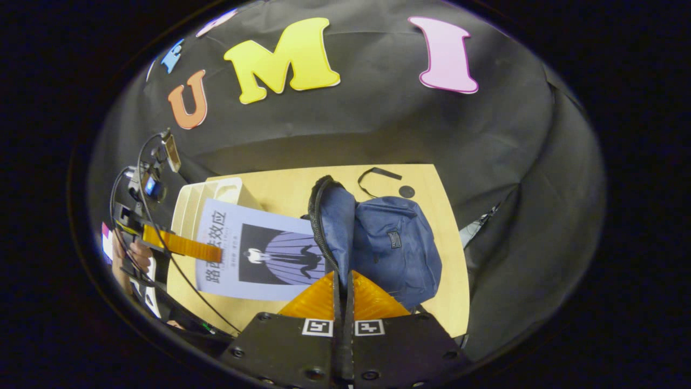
Which one is farther, camera-wise: the point at column 447, row 165 or the point at column 354, row 320? Return JSON.
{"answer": "point at column 447, row 165"}
How far is the point at column 488, row 220 from me, looking through this camera, in millimeters? Return JSON.
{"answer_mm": 765}
Report the depth value at the point at column 461, row 95. [millimeters] Return JSON.
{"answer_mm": 316}
Of the point at column 440, row 79 and the point at column 372, row 86, which is a longer way from the camera? Return JSON.
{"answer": "point at column 372, row 86"}
Along the viewing direction, how far away is the point at column 283, row 207, in millimeters? Return JSON.
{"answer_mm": 583}
